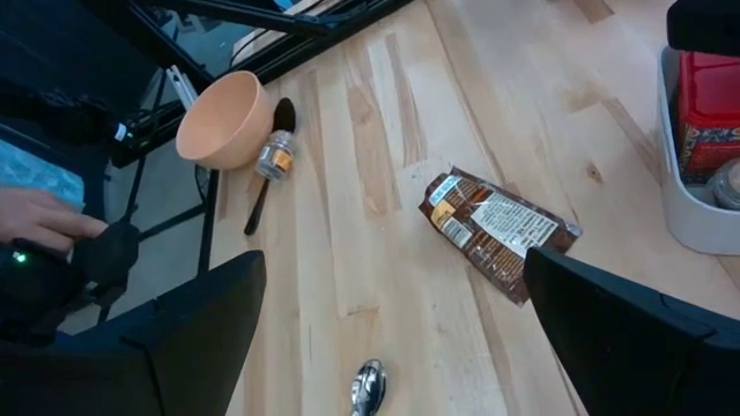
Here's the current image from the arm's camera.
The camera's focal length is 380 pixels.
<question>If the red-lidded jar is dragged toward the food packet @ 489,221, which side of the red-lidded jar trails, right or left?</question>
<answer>right</answer>
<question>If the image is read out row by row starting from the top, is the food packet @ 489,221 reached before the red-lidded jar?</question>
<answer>no</answer>
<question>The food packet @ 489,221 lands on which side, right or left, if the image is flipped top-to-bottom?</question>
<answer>right</answer>
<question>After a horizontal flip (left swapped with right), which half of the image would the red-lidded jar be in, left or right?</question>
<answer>left</answer>
